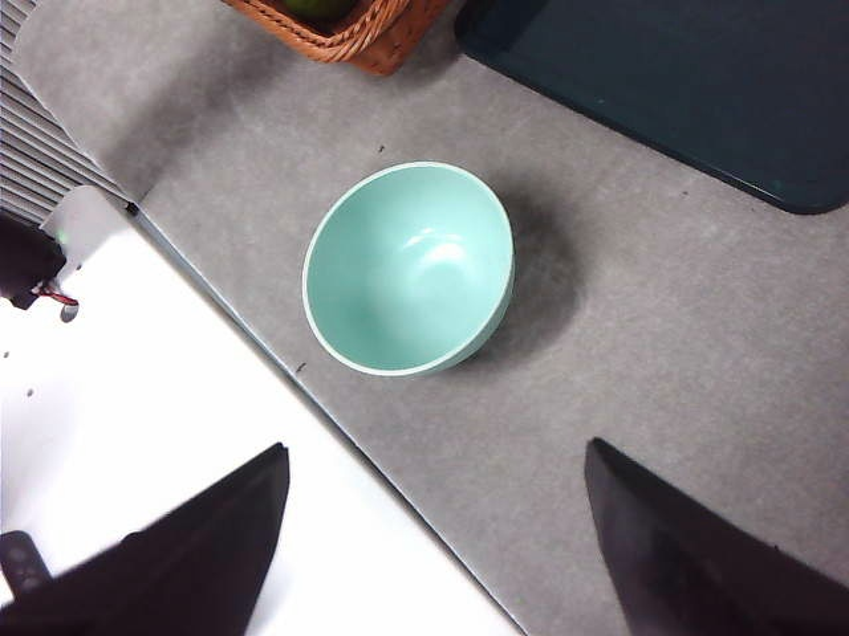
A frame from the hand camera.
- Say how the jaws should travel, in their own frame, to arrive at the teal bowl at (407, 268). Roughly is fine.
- It's 17 millimeters left, 34 millimeters down and 252 millimeters forward in the gripper's frame.
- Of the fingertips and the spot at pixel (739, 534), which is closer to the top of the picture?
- The fingertips are closer to the top edge than the spot at pixel (739, 534).
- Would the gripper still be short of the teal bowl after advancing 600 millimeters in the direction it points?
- No
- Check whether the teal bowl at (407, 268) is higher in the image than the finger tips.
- Yes.
